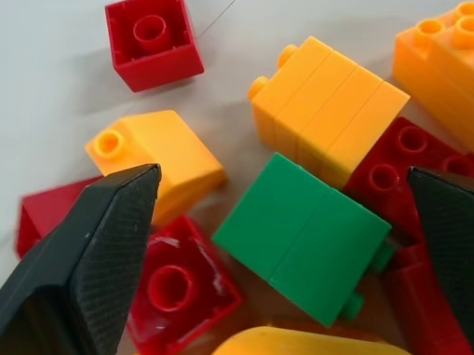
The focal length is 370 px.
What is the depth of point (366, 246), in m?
0.095
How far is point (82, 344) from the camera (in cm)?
6.2
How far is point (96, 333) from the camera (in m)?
0.062
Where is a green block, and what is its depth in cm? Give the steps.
Location: (268, 219)
Opposite edges: (238, 260), (305, 171)
Apparent span = √((305 − 238)² + (260 − 171)²) = 111 px
Physical span ≈ 3.1 cm
Distance = focal length × physical span / apparent span = 370 × 3.1 / 111 = 10.3 cm
